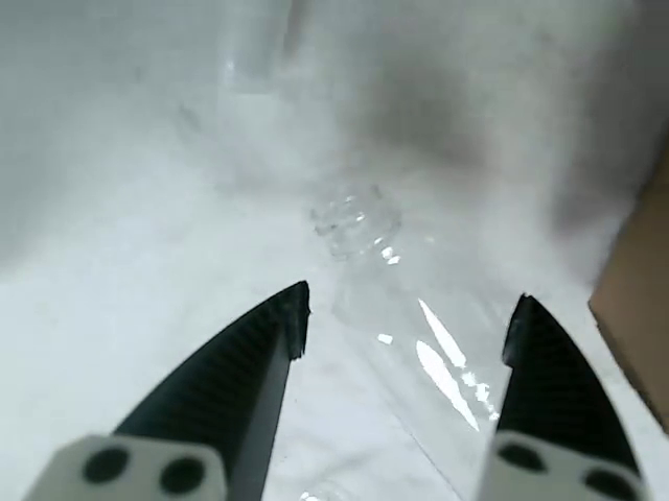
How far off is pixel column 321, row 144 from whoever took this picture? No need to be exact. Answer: ~0.14 m
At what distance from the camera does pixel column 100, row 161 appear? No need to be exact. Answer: ~0.15 m
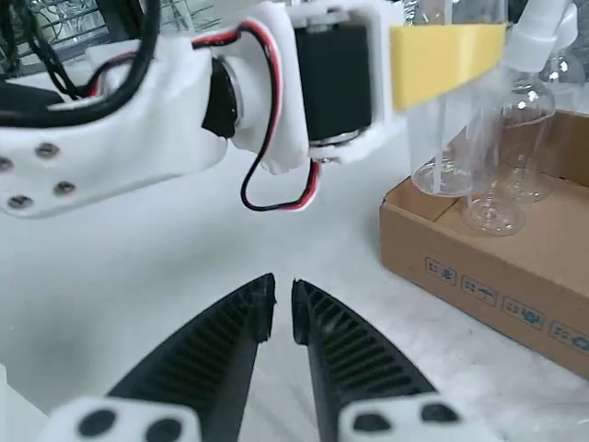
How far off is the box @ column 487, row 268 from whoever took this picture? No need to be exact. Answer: ~0.21 m
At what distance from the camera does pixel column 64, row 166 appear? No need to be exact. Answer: ~0.10 m
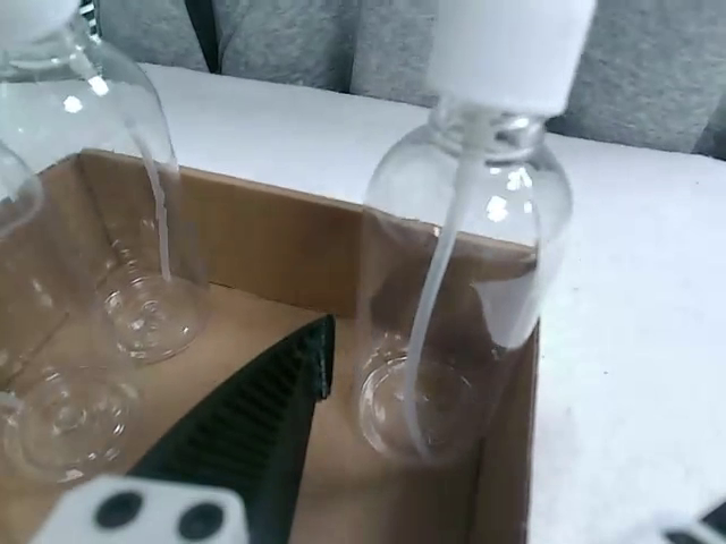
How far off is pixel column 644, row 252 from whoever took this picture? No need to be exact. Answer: ~0.25 m
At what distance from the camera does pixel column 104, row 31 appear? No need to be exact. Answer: ~0.38 m
